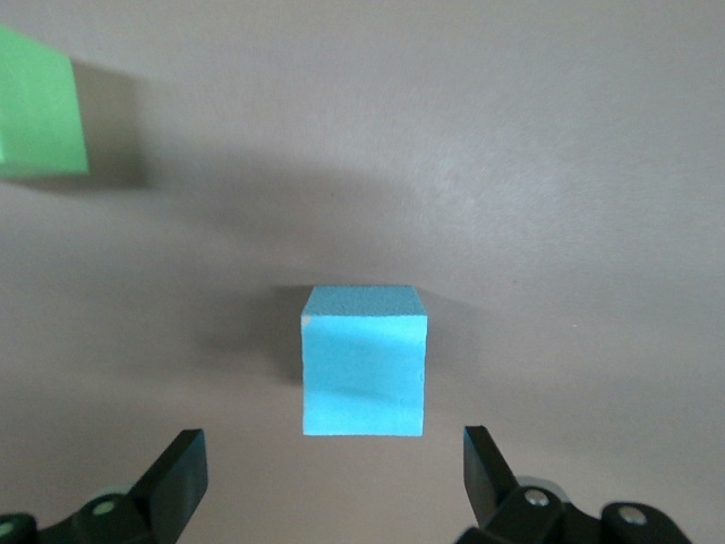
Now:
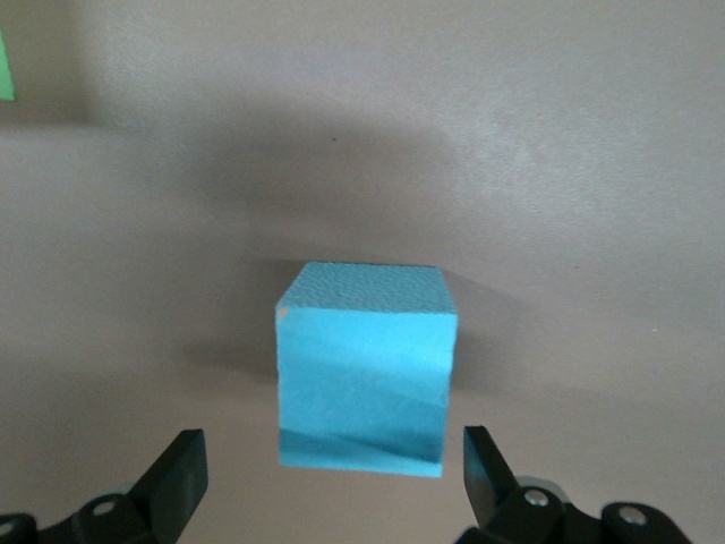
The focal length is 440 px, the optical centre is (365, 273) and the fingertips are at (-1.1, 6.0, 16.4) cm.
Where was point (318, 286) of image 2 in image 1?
[327, 301]
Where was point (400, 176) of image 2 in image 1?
[381, 219]
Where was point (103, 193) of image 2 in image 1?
[154, 239]
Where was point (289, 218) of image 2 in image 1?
[299, 253]
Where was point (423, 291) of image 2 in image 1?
[403, 303]
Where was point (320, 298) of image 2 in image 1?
[330, 309]
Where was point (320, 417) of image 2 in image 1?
[333, 396]
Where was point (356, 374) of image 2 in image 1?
[359, 363]
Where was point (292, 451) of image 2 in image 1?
[313, 423]
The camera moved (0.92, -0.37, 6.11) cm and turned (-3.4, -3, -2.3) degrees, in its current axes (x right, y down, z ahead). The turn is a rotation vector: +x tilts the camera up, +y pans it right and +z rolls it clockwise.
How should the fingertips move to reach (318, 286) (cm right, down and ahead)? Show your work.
In image 1: (327, 301)
Lens distortion: small
With the camera's turn undone = (327, 301) rotated by (3.4, 3, 2.3) degrees = (350, 274)
Shift in x = 350 - 318 = 32 px
Pixels from centre = 350 - 365 = -15 px
Depth = (focal length * move right - pixels from centre * move ahead) / shift = (440 * 0.92 - (-15) * 6.11) / 32 = (404.8 - (-91.65)) / 32 = 496.45 / 32 = 15.5 cm
Right of the camera = (x - centre x) * depth / focal length = (318 - 365) * 15.5 / 440 = -1.7 cm
Down from the camera = (y - centre y) * depth / focal length = (286 - 273) * 15.5 / 440 = 0.5 cm
Offset = (right, down, depth) - fingertips = (-1.7, 0.5, 15.5) - (-1.1, 6.0, 16.4) = (-0.6, -5.5, -0.9) cm
Would closing now pinch that exact spot? no
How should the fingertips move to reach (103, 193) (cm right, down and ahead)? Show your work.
In image 1: (154, 239)
Lens distortion: small
With the camera's turn undone = (154, 239) rotated by (3.4, 3, 2.3) degrees = (182, 206)
Shift in x = 182 - 103 = 79 px
Pixels from centre = 182 - 365 = -183 px
Depth = (focal length * move right - pixels from centre * move ahead) / shift = (440 * 0.92 - (-183) * 6.11) / 79 = (404.8 - (-1118.13)) / 79 = 1522.93 / 79 = 19.3 cm
Right of the camera = (x - centre x) * depth / focal length = (103 - 365) * 19.3 / 440 = -11.5 cm
Down from the camera = (y - centre y) * depth / focal length = (193 - 273) * 19.3 / 440 = -3.5 cm
Offset = (right, down, depth) - fingertips = (-11.5, -3.5, 19.3) - (-1.1, 6.0, 16.4) = (-10.4, -9.5, 2.9) cm
Would closing now pinch that exact spot? no
